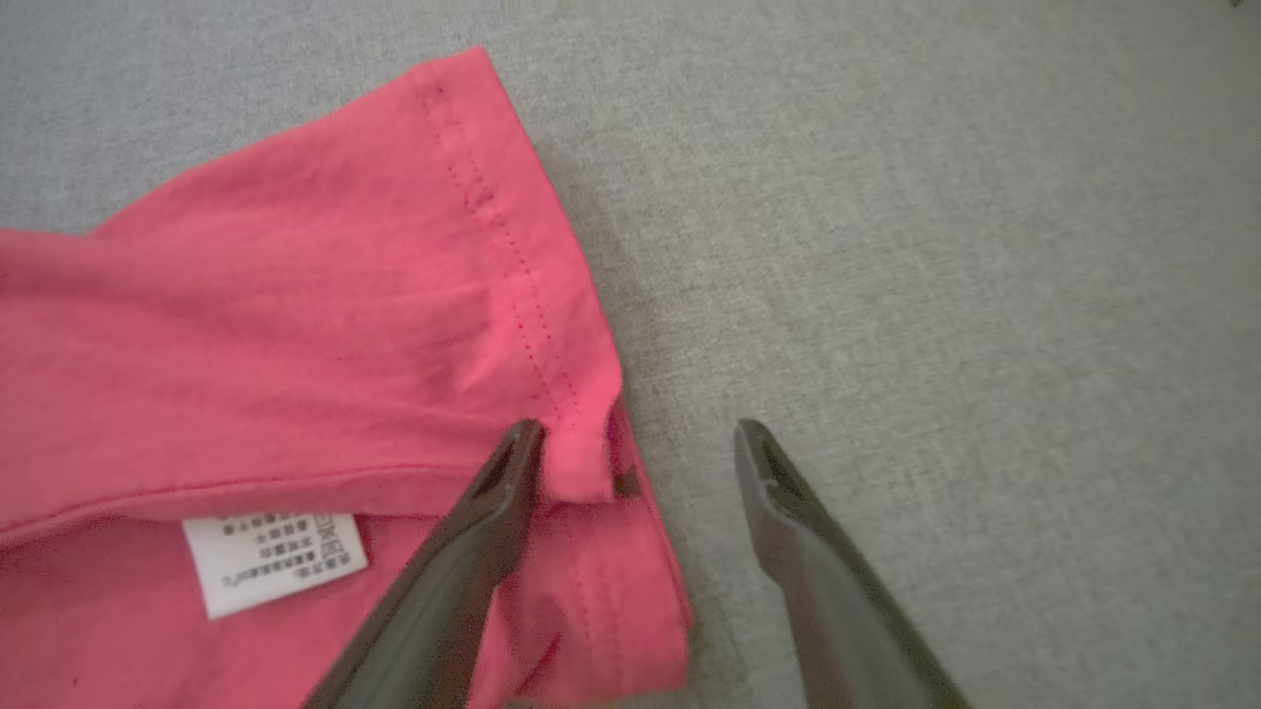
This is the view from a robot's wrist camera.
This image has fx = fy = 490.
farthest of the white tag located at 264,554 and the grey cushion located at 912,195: grey cushion
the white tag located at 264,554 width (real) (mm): 16
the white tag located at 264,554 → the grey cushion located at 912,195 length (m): 0.170
